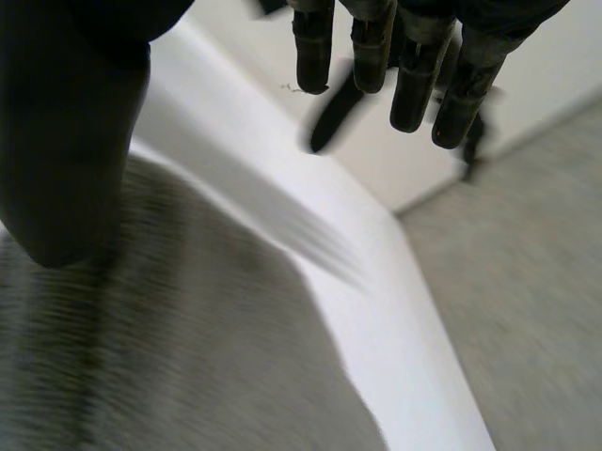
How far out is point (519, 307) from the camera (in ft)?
2.235

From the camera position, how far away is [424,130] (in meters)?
0.773

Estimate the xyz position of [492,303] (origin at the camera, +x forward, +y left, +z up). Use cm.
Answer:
(71.6, -37.8, -15.7)

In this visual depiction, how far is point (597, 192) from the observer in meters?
0.686

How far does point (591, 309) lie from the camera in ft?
2.007

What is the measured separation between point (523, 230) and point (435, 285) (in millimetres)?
206

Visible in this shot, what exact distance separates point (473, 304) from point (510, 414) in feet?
0.654

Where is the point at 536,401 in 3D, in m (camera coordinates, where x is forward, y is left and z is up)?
(0.603, -0.392, -0.295)

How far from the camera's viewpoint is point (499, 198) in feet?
2.634

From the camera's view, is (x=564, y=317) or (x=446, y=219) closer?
(x=564, y=317)

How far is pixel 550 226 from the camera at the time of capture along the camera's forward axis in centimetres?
71.1

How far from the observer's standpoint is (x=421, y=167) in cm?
84.4

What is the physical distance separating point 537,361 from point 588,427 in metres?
0.106

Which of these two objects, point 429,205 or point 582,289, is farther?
point 429,205

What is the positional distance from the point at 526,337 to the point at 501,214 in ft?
0.851

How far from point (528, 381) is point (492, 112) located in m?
0.525

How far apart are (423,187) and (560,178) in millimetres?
272

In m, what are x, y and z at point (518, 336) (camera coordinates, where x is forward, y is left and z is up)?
(0.661, -0.398, -0.206)

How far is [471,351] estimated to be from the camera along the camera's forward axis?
70.0 cm

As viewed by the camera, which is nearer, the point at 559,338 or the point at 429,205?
the point at 559,338

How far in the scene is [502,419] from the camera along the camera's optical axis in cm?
62.1
